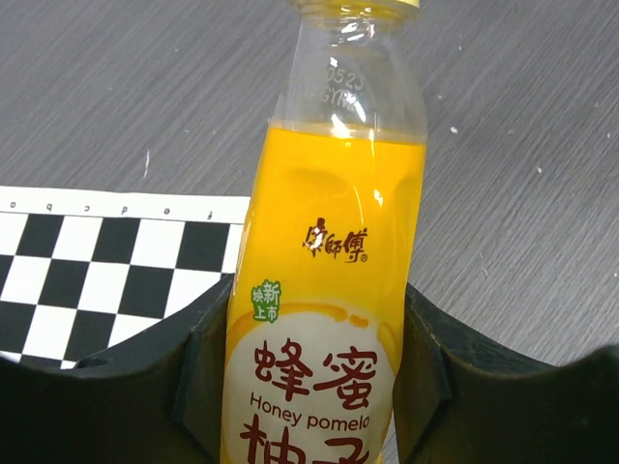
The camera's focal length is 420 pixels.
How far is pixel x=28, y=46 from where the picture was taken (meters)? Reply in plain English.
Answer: 0.423 meters from the camera.
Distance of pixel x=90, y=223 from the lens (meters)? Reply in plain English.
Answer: The depth is 0.336 meters.
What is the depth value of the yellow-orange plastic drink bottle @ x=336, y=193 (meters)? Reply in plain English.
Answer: About 0.087 meters.
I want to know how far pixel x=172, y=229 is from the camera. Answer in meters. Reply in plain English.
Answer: The camera is 0.317 meters from pixel x=172, y=229.
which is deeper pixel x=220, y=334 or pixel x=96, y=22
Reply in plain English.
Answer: That would be pixel x=96, y=22.
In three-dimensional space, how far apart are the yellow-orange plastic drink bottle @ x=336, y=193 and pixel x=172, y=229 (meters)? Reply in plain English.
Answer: About 0.254 meters apart.
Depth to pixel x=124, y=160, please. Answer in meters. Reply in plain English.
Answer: 0.349 meters, roughly.
